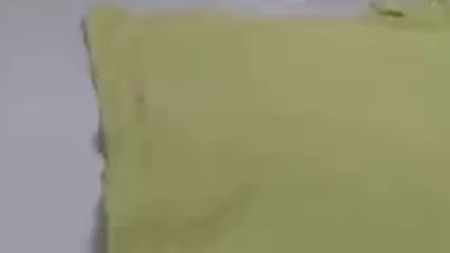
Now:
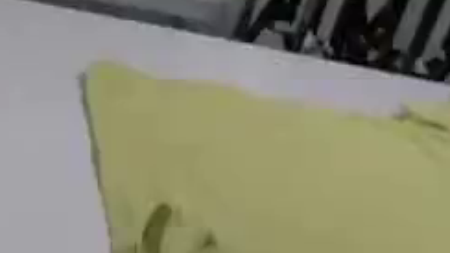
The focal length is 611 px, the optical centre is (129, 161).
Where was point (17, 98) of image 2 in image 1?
[30, 70]
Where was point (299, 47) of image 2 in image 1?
out of view
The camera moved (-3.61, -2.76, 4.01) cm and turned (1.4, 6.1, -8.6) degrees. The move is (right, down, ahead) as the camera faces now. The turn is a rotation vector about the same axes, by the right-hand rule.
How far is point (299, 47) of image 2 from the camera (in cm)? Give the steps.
In image 1: out of view, so can't triangulate
Depth ~ 120.3 cm
